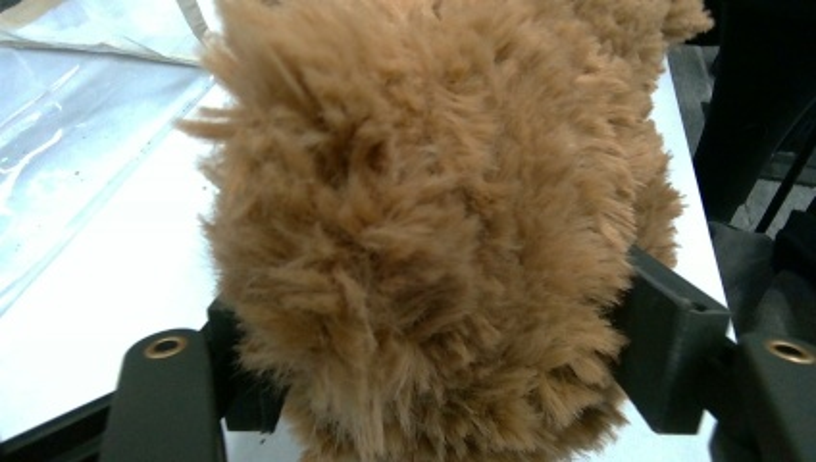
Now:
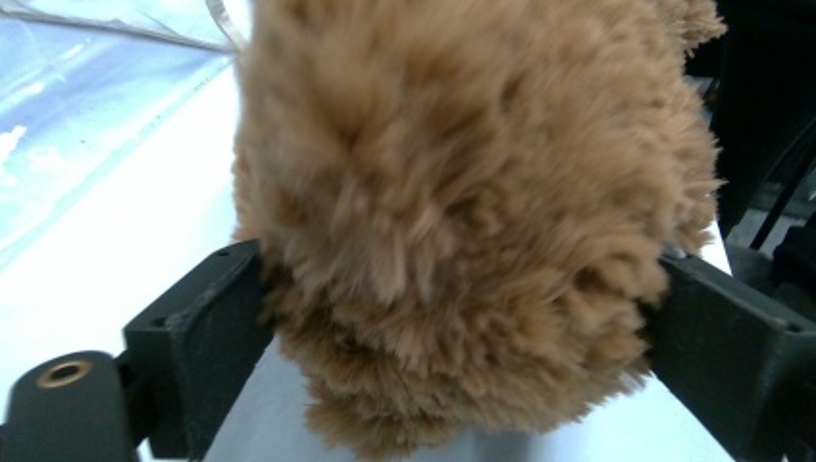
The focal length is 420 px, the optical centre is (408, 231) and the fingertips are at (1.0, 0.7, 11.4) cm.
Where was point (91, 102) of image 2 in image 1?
[85, 130]
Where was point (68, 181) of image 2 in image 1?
[66, 215]
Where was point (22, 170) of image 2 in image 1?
[22, 206]
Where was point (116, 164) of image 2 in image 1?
[111, 194]
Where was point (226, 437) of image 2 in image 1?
out of view
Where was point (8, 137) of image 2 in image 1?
[10, 173]
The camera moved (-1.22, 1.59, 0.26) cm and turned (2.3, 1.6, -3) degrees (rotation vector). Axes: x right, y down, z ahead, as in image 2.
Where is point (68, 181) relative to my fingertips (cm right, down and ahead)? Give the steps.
In image 1: (66, 215)
Lens distortion: small
With the camera's turn undone = (66, 215) rotated by (-2.3, -1.6, 3) degrees = (48, 213)
Shift in y = 213 − 181 = 32 px
Pixels from centre = 213 − 231 = -18 px
Depth = (focal length × move down − pixels from centre × move ahead) / shift = (420 × 1.59 − (-18) × 0.26) / 32 = (667.8 − (-4.68)) / 32 = 672.48 / 32 = 21.0 cm
Right of the camera ≈ -17.2 cm
Down from the camera ≈ -2.5 cm
From the fingertips = (right, down, depth) − fingertips = (-17.2, -2.5, 21.0) − (1.0, 0.7, 11.4) = (-18.2, -3.2, 9.6) cm
Between the fingers? no
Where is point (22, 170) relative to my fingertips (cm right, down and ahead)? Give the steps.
In image 1: (22, 206)
Lens distortion: small
With the camera's turn undone = (22, 206) rotated by (-2.3, -1.6, 3) degrees = (2, 201)
Shift in y = 201 − 170 = 31 px
Pixels from centre = 201 − 231 = -30 px
Depth = (focal length × move down − pixels from centre × move ahead) / shift = (420 × 1.59 − (-30) × 0.26) / 31 = (667.8 − (-7.8)) / 31 = 675.6 / 31 = 21.8 cm
Right of the camera ≈ -20.3 cm
Down from the camera ≈ -3.2 cm
From the fingertips = (right, down, depth) − fingertips = (-20.3, -3.2, 21.8) − (1.0, 0.7, 11.4) = (-21.3, -3.9, 10.4) cm
Between the fingers? no
